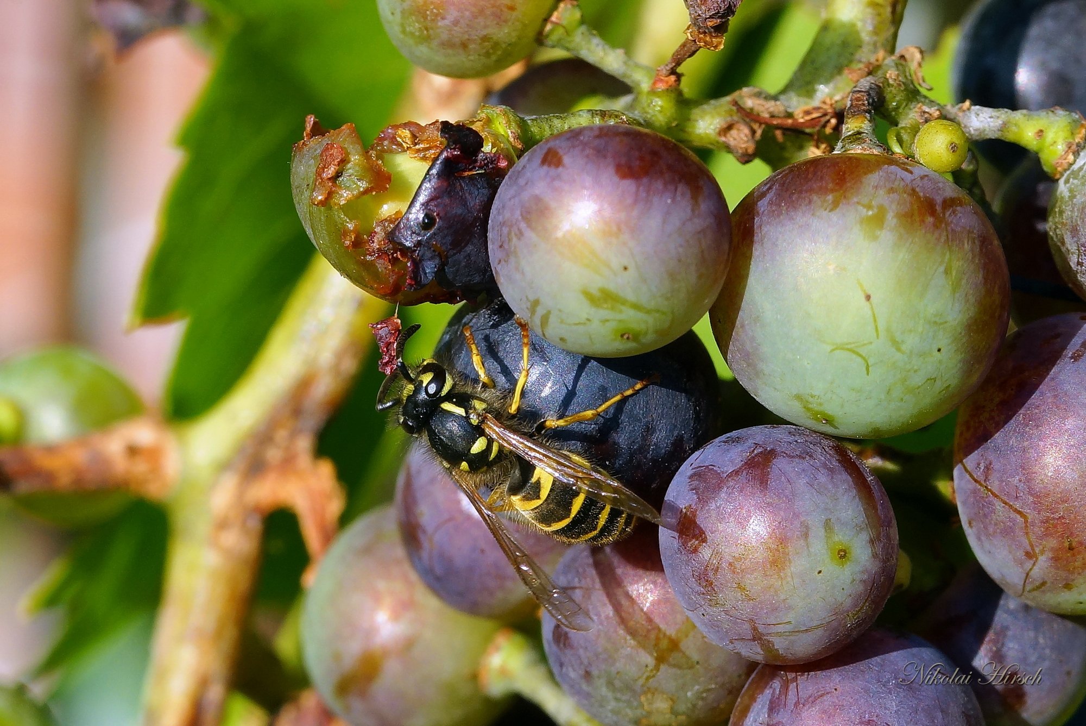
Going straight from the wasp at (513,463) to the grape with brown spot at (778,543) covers two centimetres.
